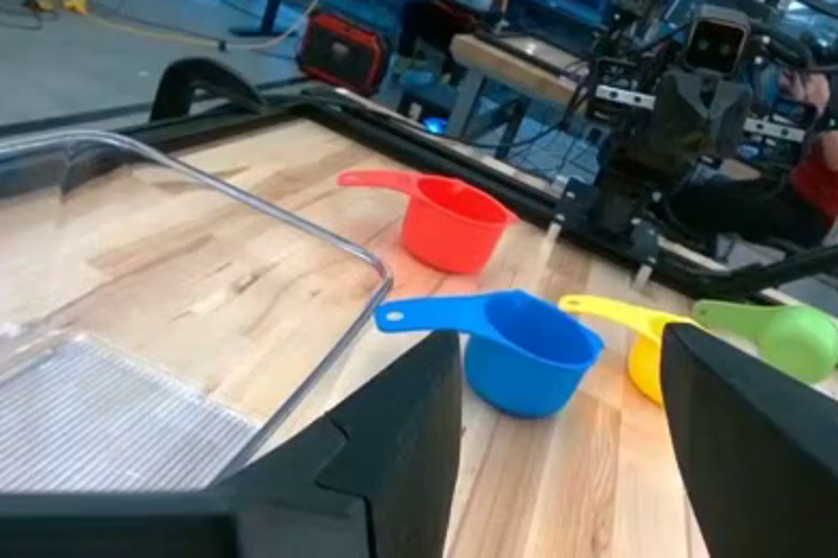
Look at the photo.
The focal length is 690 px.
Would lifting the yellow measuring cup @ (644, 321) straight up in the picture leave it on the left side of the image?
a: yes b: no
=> b
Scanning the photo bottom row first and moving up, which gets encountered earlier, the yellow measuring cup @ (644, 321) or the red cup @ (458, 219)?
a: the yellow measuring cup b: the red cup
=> a
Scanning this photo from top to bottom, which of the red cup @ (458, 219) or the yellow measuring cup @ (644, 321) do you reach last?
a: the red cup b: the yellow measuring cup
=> b
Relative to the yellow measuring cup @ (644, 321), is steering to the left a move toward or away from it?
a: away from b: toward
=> a
